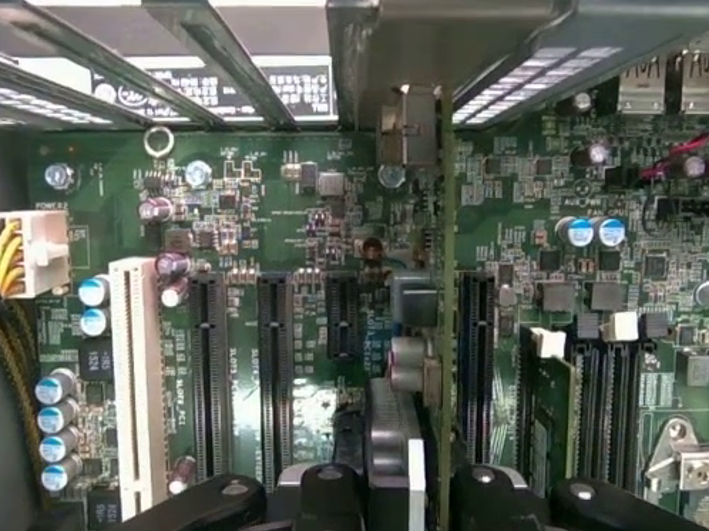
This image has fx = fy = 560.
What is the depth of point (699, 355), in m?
0.173
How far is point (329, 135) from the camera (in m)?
0.168
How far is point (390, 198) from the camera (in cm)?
17.1
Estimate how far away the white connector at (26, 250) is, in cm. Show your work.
True size ≈ 2.3 cm
Edges: (25, 212), (29, 298)
Apparent size = √((29 − 25)² + (298 − 212)²) = 86 px
Distance from the camera = focal length × true size / apparent size = 560 × 2.3 / 86 = 15.0 cm
